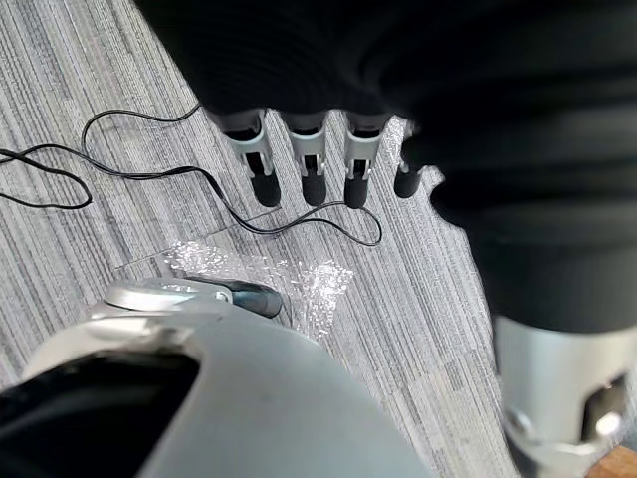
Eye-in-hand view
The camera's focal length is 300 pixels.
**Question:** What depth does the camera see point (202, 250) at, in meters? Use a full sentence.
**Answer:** Along the camera's viewing axis, point (202, 250) is 0.544 meters out.

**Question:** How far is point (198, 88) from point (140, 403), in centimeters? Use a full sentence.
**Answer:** From point (198, 88) to point (140, 403) it is 11.5 centimeters.

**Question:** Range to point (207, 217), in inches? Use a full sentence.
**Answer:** The camera sees point (207, 217) at a depth of 21.6 inches.

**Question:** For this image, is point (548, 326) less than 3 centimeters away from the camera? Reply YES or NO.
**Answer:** NO

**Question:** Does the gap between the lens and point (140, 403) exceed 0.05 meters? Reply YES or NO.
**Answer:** YES

